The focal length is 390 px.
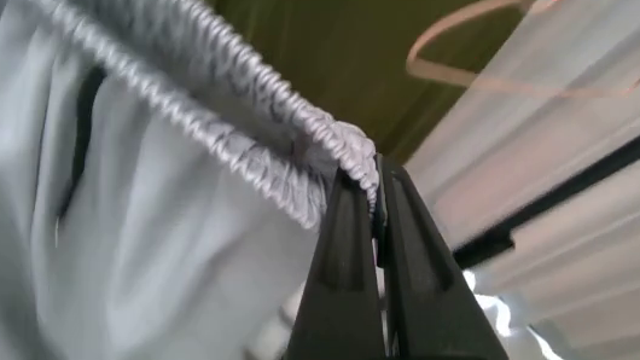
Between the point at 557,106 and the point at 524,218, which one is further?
the point at 557,106

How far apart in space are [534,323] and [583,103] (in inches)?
35.76

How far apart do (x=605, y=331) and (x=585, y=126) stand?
81.1 centimetres

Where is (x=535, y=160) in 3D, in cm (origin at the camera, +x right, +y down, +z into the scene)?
(65.2, -6.1, 115.1)

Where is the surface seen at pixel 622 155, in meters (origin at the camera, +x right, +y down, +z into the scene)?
(0.361, -0.030, 0.447)

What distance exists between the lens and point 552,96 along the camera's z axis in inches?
40.66

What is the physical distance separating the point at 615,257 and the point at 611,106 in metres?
0.511

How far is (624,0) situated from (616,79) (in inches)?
7.35

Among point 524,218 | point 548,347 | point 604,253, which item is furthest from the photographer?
point 548,347

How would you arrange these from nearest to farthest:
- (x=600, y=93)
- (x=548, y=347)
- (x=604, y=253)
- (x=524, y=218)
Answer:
(x=524, y=218) < (x=600, y=93) < (x=604, y=253) < (x=548, y=347)

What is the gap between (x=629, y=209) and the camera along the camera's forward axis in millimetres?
1089

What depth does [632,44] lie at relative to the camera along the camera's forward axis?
887mm

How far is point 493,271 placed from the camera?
1.425 m

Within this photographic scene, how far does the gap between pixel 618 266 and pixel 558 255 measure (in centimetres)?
17.1

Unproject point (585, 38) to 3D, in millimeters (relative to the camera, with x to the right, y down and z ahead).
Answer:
(650, -349, 923)

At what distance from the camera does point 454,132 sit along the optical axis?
3.957 ft

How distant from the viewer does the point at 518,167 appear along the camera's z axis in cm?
118.8

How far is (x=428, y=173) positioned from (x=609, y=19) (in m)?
0.662

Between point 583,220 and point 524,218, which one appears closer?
point 524,218

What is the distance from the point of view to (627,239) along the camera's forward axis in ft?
3.726

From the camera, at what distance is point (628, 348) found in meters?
1.332

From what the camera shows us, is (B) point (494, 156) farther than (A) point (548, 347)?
No

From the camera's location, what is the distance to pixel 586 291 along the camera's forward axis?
1295 millimetres
